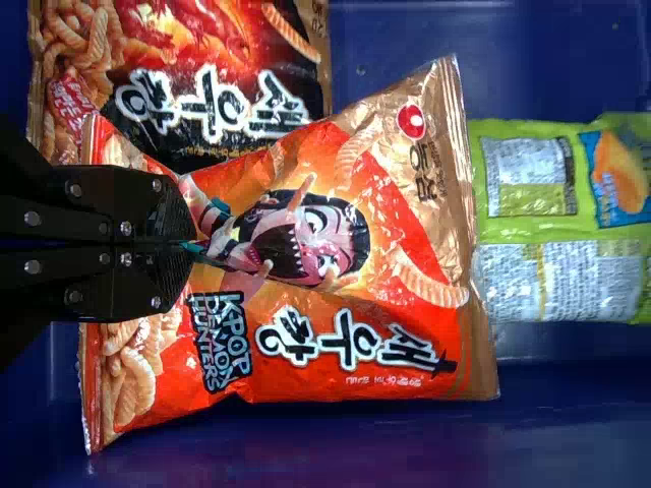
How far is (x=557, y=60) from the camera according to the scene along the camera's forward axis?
0.283m

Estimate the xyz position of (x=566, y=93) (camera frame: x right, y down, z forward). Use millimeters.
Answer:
(167, -106, 282)

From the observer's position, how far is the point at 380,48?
0.913ft

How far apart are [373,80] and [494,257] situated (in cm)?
14.7

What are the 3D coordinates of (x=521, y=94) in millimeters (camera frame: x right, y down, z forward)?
(135, -105, 281)

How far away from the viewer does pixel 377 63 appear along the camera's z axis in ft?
0.910

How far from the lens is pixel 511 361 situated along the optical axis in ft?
0.865

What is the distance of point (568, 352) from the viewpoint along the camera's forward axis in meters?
0.266

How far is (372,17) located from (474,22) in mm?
73

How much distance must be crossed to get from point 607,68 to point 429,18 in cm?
13.1

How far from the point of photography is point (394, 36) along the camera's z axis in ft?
0.916

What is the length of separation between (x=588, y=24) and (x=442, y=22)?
105 mm

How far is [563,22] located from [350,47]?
15.5cm

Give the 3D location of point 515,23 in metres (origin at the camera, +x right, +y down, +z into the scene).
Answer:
(0.133, -0.157, 0.284)

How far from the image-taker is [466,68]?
0.281 m

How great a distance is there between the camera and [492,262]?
0.216m

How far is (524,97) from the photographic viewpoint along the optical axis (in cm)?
28.2
